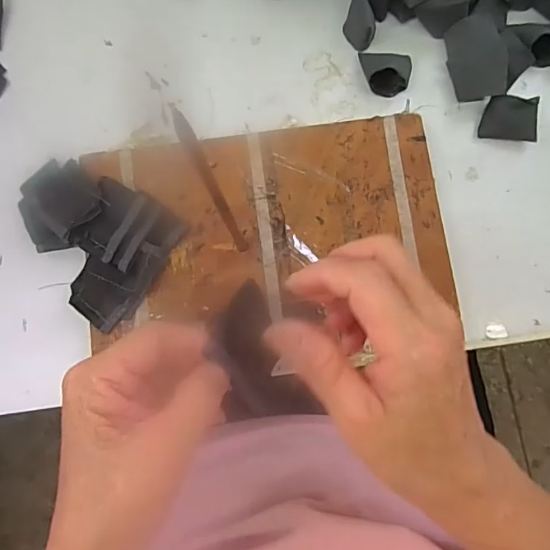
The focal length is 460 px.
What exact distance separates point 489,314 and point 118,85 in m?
0.350

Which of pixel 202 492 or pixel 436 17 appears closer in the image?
pixel 202 492

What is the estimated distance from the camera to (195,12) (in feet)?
1.227

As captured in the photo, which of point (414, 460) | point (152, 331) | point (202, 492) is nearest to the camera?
point (414, 460)

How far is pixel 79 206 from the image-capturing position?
33.1 centimetres

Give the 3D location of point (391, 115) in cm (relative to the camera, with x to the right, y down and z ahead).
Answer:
(9.2, -12.8, 35.7)

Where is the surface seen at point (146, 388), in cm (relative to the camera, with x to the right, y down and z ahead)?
(-5.8, 5.0, 21.3)

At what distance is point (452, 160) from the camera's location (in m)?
0.370

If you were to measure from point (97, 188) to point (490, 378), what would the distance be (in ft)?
3.424

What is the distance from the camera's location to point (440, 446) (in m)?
0.191

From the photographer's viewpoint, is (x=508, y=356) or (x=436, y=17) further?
(x=508, y=356)

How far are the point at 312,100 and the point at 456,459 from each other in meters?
0.280

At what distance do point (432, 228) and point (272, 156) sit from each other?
0.135m

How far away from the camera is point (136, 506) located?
193 mm

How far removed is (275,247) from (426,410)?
18.9 centimetres

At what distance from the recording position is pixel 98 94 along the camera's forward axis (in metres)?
0.365

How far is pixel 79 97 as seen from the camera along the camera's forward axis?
1.192 ft

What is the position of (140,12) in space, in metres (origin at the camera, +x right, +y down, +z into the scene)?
(-0.118, -0.230, 0.374)

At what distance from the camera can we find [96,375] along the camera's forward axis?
202mm

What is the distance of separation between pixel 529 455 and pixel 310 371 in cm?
110.4

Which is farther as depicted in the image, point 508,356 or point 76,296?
point 508,356

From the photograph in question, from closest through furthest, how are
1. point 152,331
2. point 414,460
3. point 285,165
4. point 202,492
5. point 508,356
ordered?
1. point 414,460
2. point 152,331
3. point 202,492
4. point 285,165
5. point 508,356

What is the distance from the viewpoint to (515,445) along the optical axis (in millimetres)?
1103
